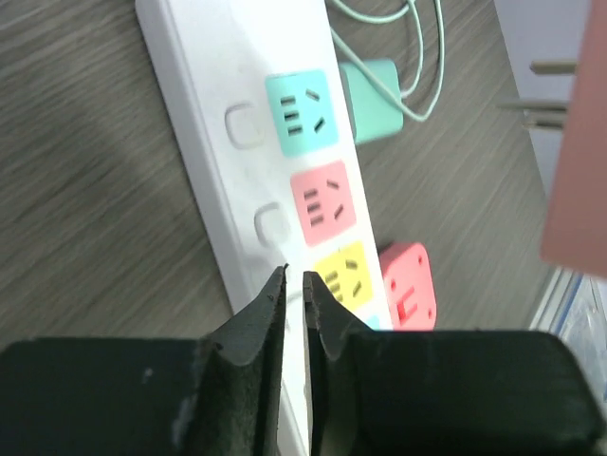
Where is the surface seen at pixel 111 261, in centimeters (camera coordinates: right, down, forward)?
(-7.7, 1.3, 14.8)

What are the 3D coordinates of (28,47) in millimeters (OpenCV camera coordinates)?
(-96, -64, 129)

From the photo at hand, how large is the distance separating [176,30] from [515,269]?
0.370m

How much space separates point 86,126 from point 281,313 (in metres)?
0.106

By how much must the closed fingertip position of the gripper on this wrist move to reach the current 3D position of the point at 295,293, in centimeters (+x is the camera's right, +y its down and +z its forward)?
(-0.1, 1.0, 1.8)

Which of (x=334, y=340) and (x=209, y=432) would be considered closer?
(x=209, y=432)

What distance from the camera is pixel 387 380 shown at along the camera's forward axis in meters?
0.033

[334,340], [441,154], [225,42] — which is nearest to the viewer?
[334,340]

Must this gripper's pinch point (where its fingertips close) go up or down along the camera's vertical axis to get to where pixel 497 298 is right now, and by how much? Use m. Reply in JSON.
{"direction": "down", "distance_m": 0.047}

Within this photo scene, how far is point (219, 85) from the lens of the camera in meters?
0.140

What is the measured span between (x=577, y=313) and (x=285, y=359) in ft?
1.579

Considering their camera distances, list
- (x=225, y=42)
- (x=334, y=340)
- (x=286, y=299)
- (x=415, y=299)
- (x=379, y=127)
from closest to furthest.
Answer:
(x=334, y=340), (x=225, y=42), (x=286, y=299), (x=379, y=127), (x=415, y=299)

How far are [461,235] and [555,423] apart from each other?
11.69 inches

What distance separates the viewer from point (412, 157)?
26.2cm

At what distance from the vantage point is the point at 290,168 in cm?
16.2

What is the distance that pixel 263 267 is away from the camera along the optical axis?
6.16 inches

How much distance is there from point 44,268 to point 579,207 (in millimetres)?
162

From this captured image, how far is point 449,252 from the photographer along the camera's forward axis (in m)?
0.296

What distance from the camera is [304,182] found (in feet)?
0.548

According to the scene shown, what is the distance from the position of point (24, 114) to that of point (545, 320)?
498mm

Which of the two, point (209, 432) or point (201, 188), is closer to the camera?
point (209, 432)

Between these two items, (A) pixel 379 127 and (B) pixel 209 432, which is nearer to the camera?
(B) pixel 209 432

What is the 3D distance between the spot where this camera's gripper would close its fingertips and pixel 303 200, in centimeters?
3.6

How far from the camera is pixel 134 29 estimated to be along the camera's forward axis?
14.9 cm

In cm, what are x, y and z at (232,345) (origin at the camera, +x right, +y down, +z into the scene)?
(-1.4, 2.3, 7.5)

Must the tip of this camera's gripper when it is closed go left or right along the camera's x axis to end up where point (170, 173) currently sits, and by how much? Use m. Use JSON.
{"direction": "left", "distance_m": 0.055}

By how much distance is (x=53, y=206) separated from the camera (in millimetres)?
136
